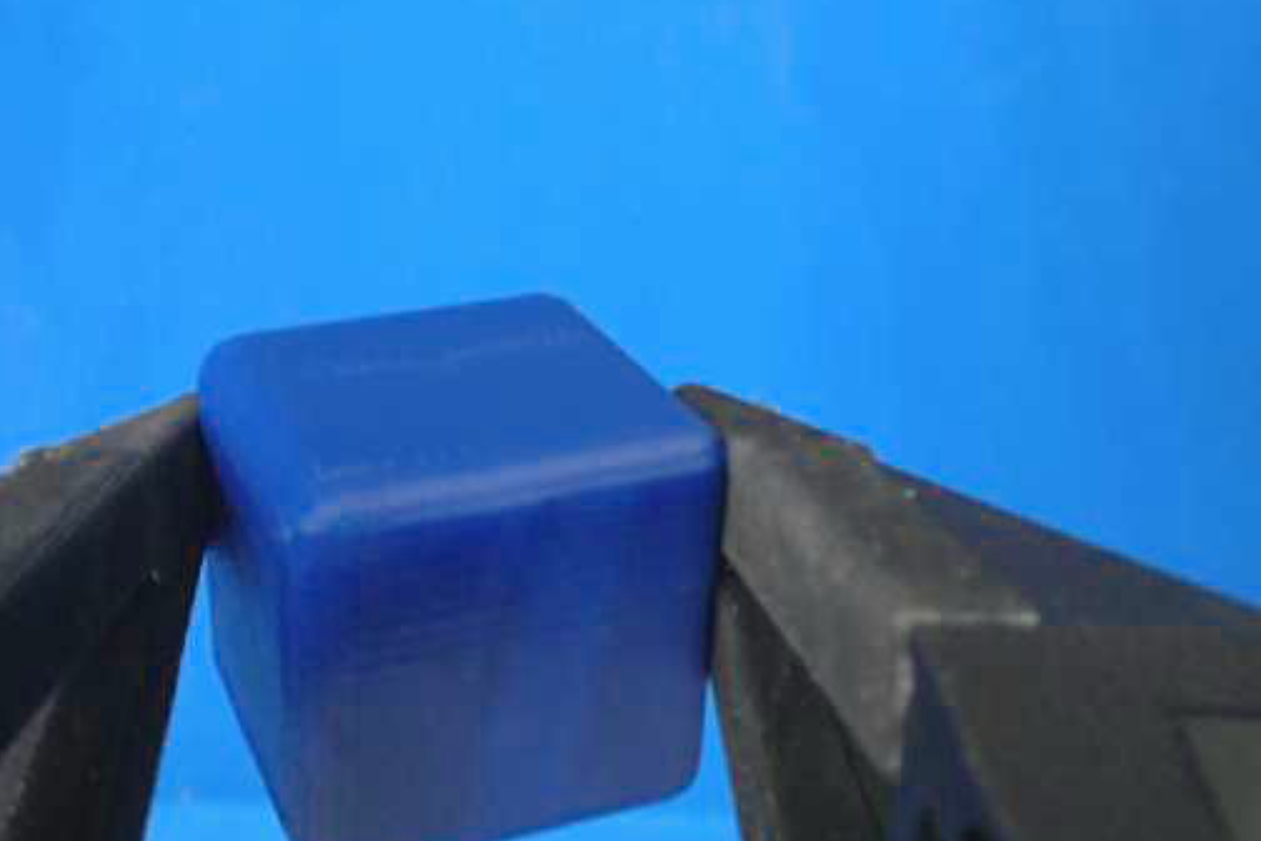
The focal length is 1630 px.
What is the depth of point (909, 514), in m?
0.11
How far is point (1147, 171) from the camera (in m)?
0.40
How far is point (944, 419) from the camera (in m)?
0.38
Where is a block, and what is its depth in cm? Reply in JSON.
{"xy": [456, 579], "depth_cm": 12.5}
